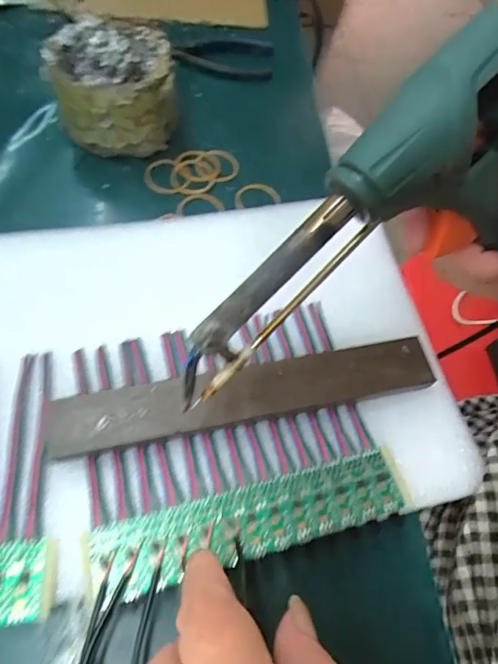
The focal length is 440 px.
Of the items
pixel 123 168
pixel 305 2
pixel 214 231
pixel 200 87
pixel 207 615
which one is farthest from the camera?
pixel 305 2

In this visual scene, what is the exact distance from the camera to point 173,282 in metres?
0.31

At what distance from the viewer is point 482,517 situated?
0.23 meters

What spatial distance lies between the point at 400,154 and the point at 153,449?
0.587 feet

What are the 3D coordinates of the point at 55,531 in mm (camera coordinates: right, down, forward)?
(-92, 95, 212)

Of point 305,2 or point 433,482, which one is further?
point 305,2

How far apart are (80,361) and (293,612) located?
0.17 meters

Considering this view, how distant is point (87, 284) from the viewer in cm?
29.1

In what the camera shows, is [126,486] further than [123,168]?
No

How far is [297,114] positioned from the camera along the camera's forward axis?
16.17 inches

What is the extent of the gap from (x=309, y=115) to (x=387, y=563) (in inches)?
14.63

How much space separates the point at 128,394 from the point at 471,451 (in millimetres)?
190

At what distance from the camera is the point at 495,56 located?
0.508ft

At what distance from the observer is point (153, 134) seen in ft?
1.08

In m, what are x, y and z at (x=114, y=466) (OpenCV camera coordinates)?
(-0.069, 0.069, 0.227)

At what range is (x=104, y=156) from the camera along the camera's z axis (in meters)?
0.34

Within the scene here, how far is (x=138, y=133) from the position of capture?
323mm

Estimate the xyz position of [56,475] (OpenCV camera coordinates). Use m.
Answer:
(-0.096, 0.072, 0.222)

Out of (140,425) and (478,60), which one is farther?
(140,425)

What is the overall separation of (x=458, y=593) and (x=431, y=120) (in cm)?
22.7

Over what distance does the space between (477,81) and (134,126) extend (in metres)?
0.24

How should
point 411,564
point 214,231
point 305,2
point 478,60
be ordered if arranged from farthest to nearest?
point 305,2 > point 214,231 > point 411,564 > point 478,60

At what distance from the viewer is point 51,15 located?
0.40 m
